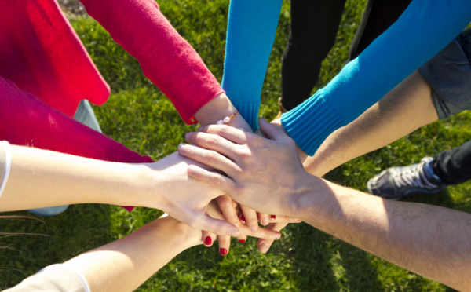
**Could you figure out which of the grey sneaker near column 406, row 181 and the spot at pixel column 209, row 111 is farther away?**
The grey sneaker near column 406, row 181.

**Is the camera closer to the spot at pixel column 60, row 241 than to the spot at pixel column 431, row 69? Write 1 for yes and 0 for no.**
0

**Please determine how far apart the grey sneaker near column 406, row 181 and the spot at pixel column 60, row 241 are. In centimetres, please. A rough figure will do.**
Approx. 114 centimeters.

**In this picture, how far from the camera is the spot at pixel column 407, row 26 (centimetres)? A rough figure will do.**
Approx. 97 centimeters.

